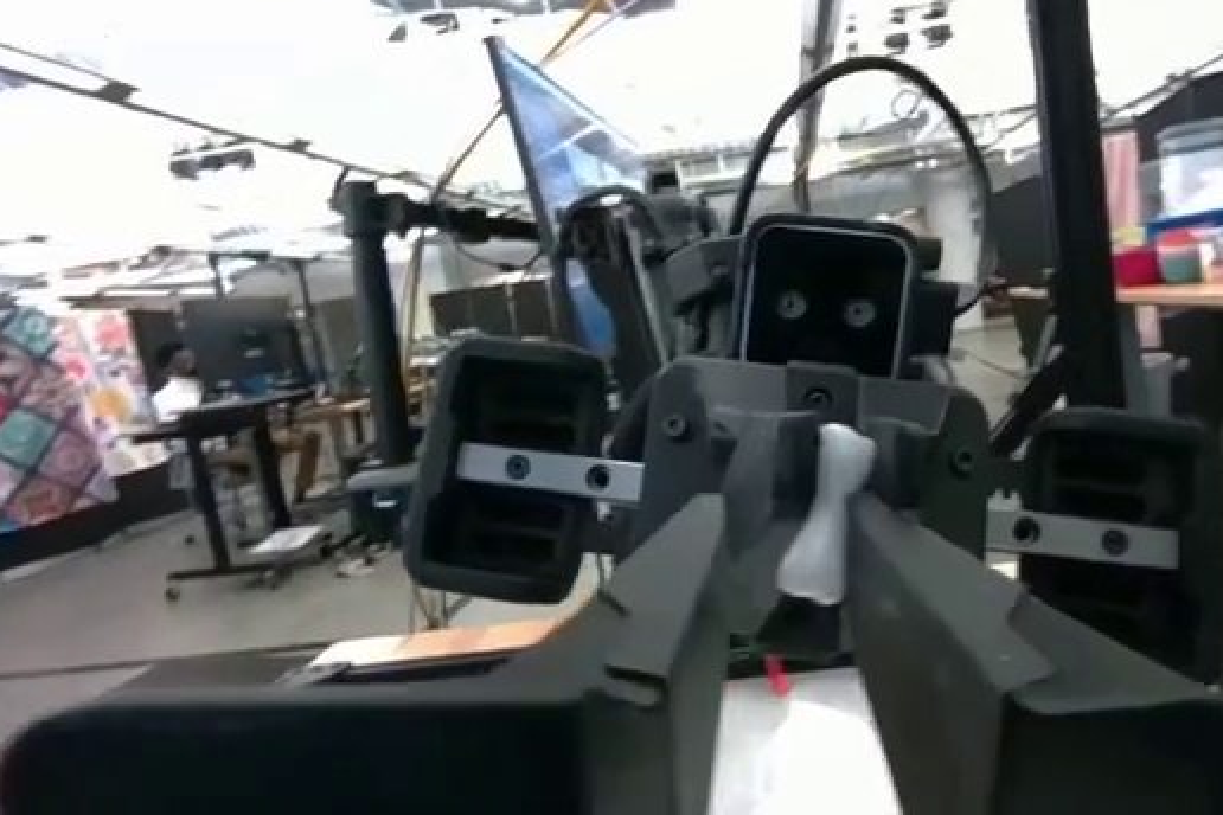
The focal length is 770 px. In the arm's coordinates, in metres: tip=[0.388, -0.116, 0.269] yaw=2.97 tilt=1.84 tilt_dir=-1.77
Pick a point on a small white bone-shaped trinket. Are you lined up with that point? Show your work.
Small white bone-shaped trinket: at (828, 512)
Spot straight below the gripper: (788, 529)
Offset right in the picture ≈ 0.006 m
Offset up in the picture ≈ -0.001 m
Picture right, in the arm's axes = (cos(yaw), sin(yaw)) = (cos(2.97), sin(2.97)) = (-0.985, 0.171)
Picture up, in the arm's axes = (-sin(yaw), cos(yaw)) = (-0.171, -0.985)
Move = offset right · picture right + offset up · picture up = 0.006 · (-0.985, 0.171) + (-0.001) · (-0.171, -0.985) = (-0.006, 0.002) m
Target = tip + move = (0.388, -0.116) + (-0.006, 0.002) = (0.382, -0.114) m
Distance to move = √((-0.006)² + 0.002²) = 0.006 m
Lined up (within 0.02 m)? 0.006 < 0.02, so yes
